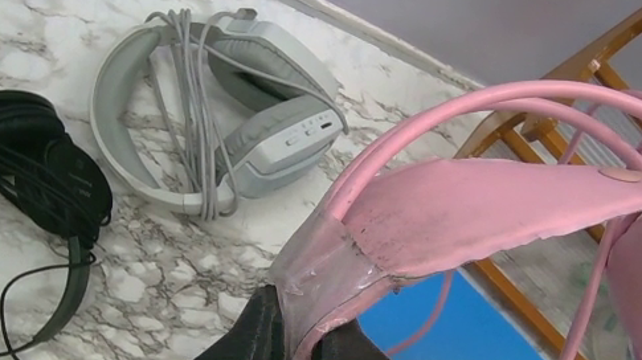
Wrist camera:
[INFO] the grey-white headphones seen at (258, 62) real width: 7.1 inches.
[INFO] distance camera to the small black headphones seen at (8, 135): 13.8 inches.
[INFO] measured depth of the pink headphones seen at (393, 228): 4.9 inches.
